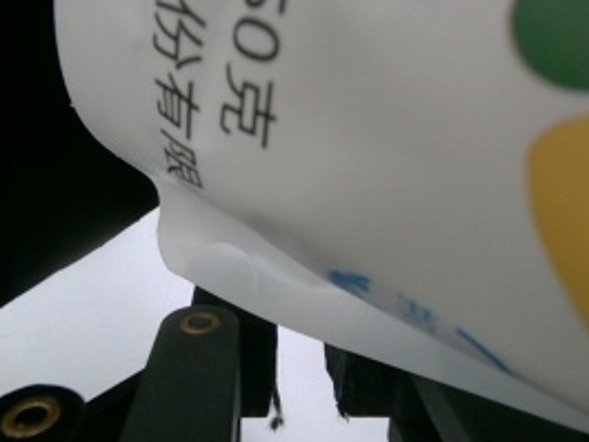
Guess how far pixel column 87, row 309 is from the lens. 302 mm
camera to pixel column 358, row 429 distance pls 198 mm
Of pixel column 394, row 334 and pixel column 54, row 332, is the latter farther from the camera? yes
